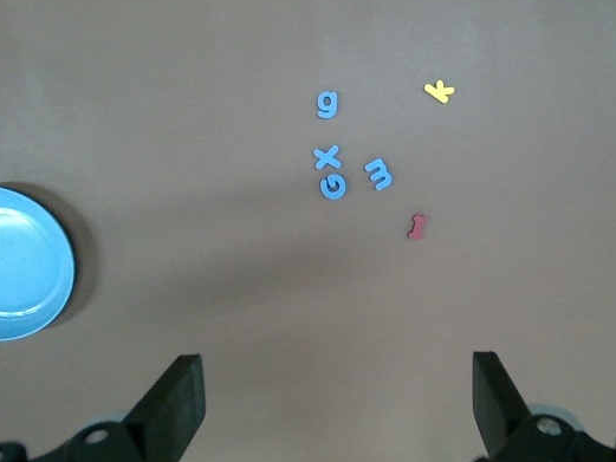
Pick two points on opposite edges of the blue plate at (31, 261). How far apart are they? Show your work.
True size ≈ 17.3 cm
Edges: (31, 200), (31, 333)
Apparent size = 333 - 200 = 133 px
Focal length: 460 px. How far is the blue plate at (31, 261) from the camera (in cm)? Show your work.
Depth = focal length × true size / apparent size = 460 × 17.3 / 133 = 59.8 cm
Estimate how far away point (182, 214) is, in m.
0.581
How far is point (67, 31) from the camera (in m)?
0.540
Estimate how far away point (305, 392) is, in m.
0.629
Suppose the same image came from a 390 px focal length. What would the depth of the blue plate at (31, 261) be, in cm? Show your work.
Depth = focal length × true size / apparent size = 390 × 17.3 / 133 = 50.7 cm
